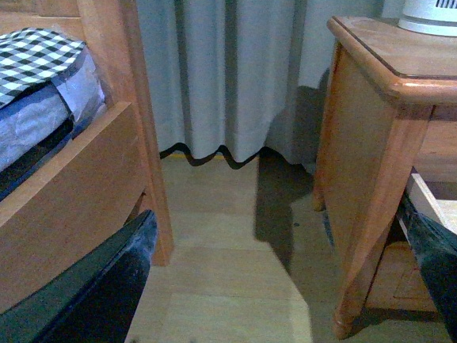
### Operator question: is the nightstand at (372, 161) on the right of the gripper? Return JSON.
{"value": true}

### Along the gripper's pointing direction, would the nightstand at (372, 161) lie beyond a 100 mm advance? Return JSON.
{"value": true}

